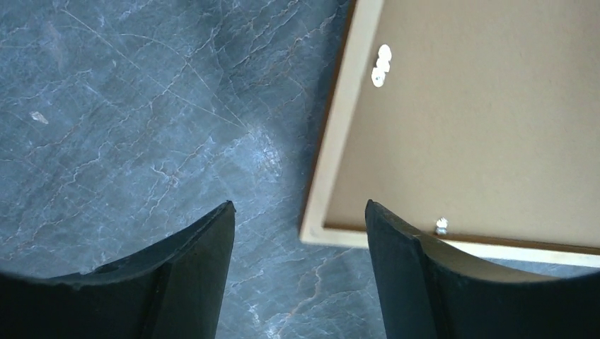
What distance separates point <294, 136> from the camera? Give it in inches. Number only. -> 9
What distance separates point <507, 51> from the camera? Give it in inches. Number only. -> 8
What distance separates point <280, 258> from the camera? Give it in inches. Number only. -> 11
